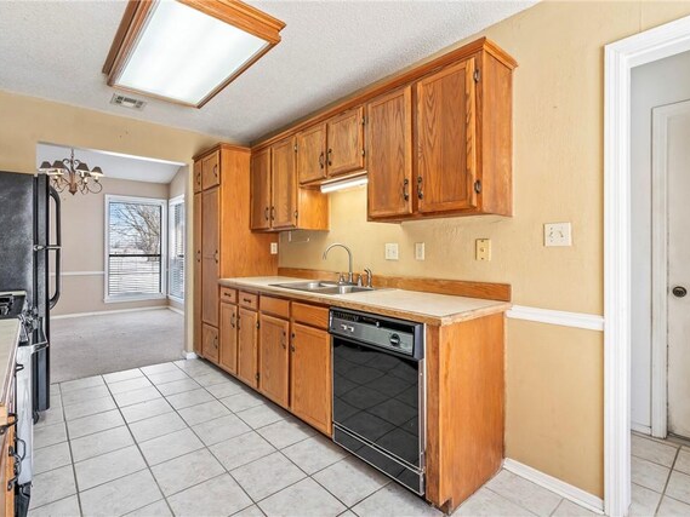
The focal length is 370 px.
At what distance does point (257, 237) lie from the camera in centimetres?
386

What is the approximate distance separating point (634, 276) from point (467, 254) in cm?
120

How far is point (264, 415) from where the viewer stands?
8.69 ft

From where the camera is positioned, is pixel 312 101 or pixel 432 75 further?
pixel 312 101

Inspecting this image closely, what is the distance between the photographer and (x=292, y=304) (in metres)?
2.53

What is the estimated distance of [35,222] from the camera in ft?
8.54

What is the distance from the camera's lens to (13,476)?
122 cm

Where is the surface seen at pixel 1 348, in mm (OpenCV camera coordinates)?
(-998, 261, 1088)

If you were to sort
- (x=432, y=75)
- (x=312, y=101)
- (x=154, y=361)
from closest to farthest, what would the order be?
(x=432, y=75) → (x=312, y=101) → (x=154, y=361)

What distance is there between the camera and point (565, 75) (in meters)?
1.84

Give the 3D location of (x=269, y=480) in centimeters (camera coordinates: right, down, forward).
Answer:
(-39, 114, 192)

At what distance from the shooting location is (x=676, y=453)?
7.07 feet

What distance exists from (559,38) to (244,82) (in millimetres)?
2088

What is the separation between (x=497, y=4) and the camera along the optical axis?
193 centimetres

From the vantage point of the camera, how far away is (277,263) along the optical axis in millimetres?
4040

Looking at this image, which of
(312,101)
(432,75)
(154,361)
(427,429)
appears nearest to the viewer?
(427,429)

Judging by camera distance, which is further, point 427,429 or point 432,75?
point 432,75

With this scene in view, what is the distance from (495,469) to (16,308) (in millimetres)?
2608

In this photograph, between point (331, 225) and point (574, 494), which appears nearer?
point (574, 494)

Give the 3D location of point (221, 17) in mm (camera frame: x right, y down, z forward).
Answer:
(-620, -1210, 1875)

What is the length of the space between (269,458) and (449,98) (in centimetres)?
219

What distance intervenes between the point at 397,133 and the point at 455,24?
2.21 feet

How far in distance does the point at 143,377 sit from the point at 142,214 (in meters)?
4.82
